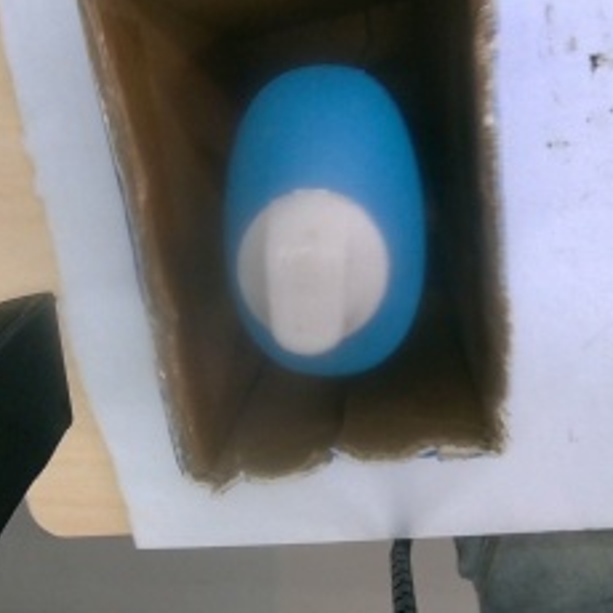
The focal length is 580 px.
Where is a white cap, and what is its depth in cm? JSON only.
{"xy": [313, 273], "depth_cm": 11.5}
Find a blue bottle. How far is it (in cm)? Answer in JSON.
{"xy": [326, 174], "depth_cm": 13.1}
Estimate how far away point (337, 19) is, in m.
0.287
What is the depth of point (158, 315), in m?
0.166
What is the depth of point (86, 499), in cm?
39.2
